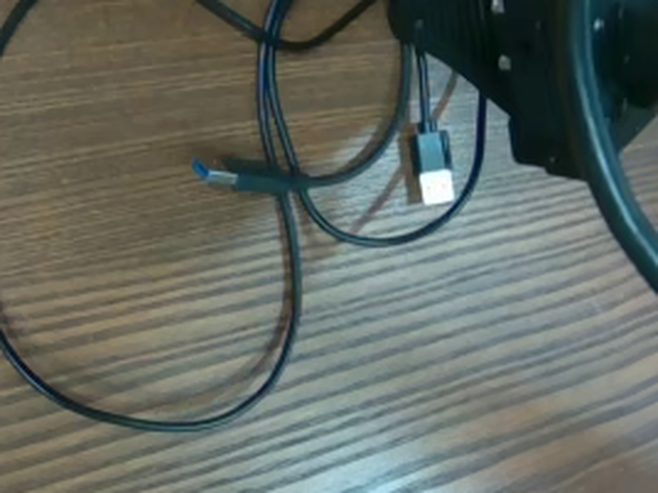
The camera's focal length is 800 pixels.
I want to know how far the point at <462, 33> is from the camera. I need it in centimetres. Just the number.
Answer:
29.8
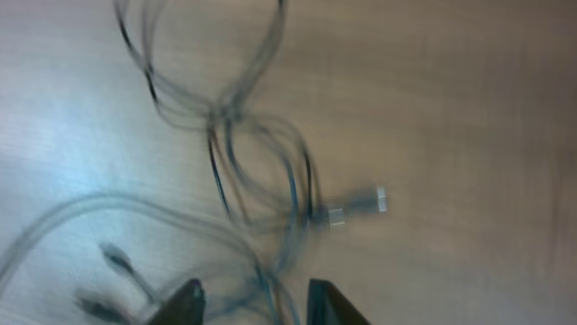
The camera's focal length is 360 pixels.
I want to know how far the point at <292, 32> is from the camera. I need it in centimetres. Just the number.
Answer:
37.4
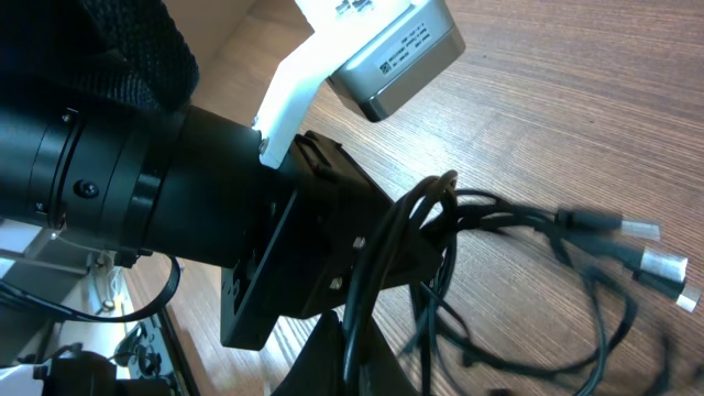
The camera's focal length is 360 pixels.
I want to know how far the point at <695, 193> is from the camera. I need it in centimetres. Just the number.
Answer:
25.3
